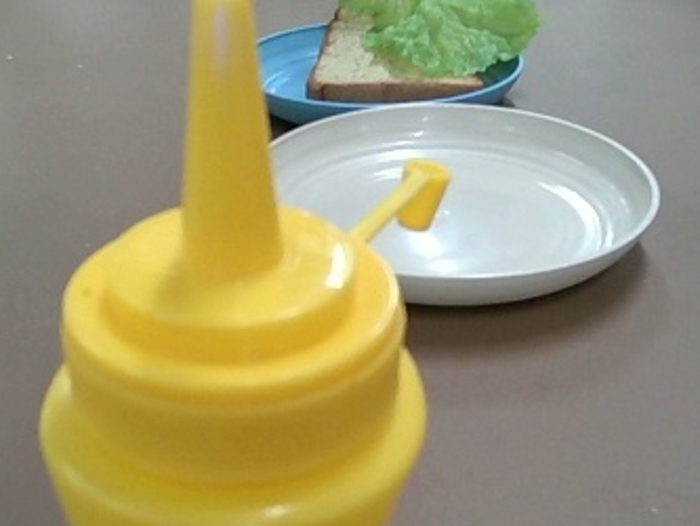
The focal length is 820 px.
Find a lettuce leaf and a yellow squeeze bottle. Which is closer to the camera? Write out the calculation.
Lettuce leaf: at (448, 28), depth ≈ 55.2 cm
Yellow squeeze bottle: at (234, 409), depth ≈ 7.5 cm
Comparison: 7.5 < 55.2
Answer: yellow squeeze bottle
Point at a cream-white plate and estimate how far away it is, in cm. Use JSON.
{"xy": [547, 203], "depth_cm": 41.1}
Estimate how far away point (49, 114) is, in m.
0.561
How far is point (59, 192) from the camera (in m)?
0.456
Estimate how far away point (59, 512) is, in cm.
25.9
